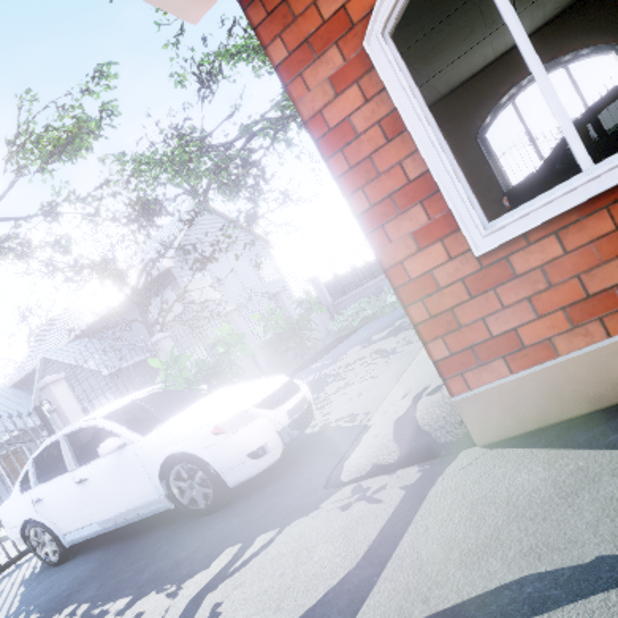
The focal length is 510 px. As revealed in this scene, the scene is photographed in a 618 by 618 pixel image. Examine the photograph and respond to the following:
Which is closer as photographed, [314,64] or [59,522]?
[314,64]

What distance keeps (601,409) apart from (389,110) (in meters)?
2.01

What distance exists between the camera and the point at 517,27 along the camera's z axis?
2.69 metres

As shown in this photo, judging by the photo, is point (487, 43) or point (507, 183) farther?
point (507, 183)

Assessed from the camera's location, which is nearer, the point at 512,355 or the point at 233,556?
the point at 512,355

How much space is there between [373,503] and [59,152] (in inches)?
518

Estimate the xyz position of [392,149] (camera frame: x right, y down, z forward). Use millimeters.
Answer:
(455, -876, 3003)

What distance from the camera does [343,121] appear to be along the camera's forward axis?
10.1 feet

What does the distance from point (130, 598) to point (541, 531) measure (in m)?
3.02

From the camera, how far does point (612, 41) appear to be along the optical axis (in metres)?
7.48

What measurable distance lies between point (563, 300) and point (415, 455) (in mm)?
1332

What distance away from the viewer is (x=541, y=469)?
8.24 ft

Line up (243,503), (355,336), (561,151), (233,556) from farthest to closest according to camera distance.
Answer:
(355,336), (561,151), (243,503), (233,556)

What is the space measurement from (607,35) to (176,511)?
8.28m

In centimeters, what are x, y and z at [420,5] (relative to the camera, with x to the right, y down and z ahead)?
(97, -267, 492)

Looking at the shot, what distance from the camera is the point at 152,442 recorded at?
4.79 metres

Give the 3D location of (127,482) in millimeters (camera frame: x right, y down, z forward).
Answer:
(-1894, 1817, 4997)

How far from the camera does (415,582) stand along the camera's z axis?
6.85 ft

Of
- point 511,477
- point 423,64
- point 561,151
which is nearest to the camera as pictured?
point 511,477

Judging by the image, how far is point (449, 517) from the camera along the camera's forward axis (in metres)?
2.48

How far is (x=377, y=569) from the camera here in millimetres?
2324

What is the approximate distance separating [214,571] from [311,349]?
1449 cm

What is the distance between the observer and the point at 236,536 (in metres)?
3.71
